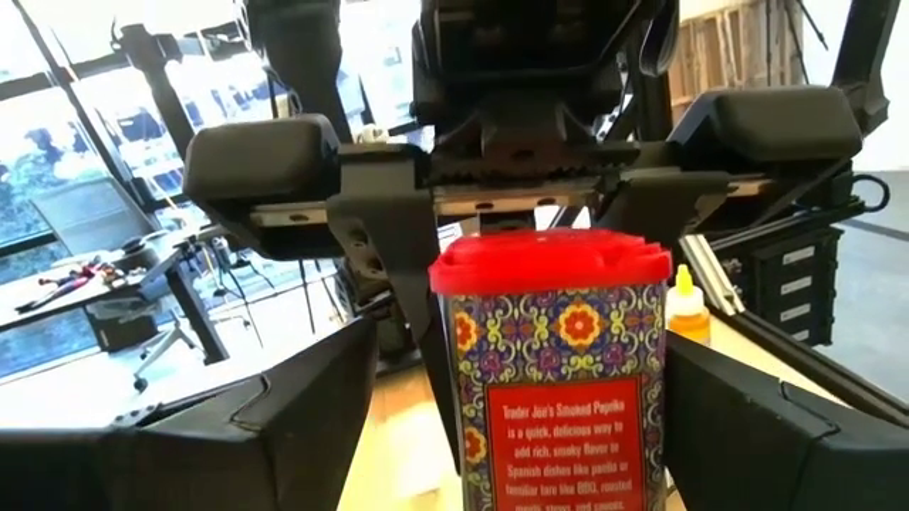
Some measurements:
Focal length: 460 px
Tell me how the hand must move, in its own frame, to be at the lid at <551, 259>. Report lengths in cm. right by 0.7; up by 2.7; back by 1.7
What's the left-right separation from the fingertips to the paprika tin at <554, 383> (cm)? right by 0.8
